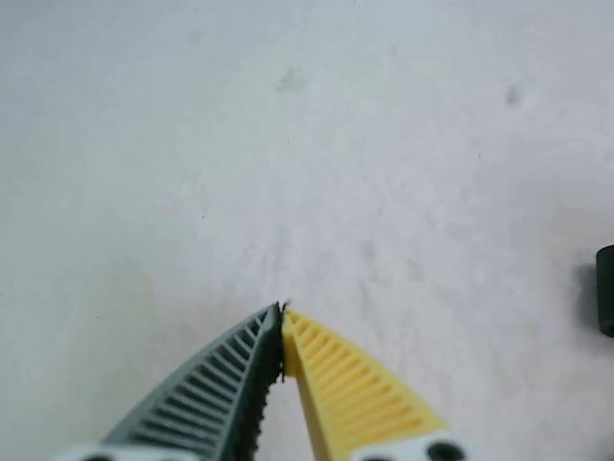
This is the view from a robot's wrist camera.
Depth comparison between the point at <286, 343> and the point at <451, 22>: which is farther? Return JSON. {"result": "point at <451, 22>"}
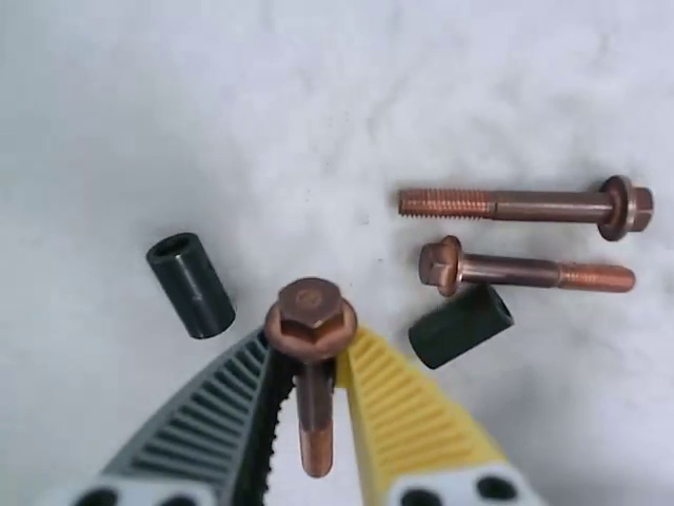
Depth comparison between the point at <350, 183> and the point at <219, 387>: which is farther? Return JSON. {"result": "point at <350, 183>"}
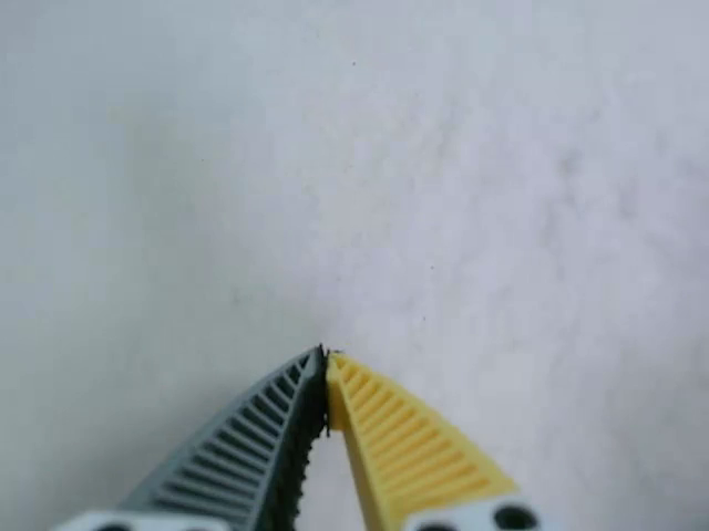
Depth comparison between the point at <252, 172> and the point at <139, 408>: which is farther? Return JSON. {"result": "point at <252, 172>"}
